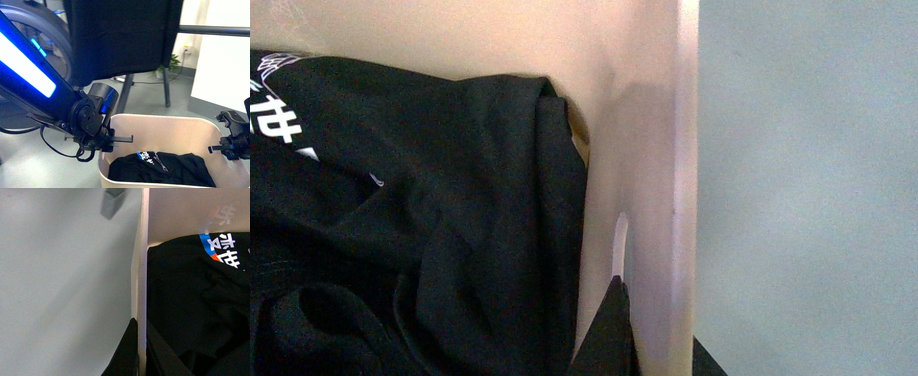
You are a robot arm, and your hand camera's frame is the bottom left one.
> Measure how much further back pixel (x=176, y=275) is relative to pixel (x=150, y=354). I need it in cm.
18.7
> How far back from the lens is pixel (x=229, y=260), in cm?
25.6
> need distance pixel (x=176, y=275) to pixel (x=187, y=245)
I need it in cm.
4.4
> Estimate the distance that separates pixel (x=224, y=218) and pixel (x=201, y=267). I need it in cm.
6.6
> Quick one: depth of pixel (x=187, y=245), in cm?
26.1
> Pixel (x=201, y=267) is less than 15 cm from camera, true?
no
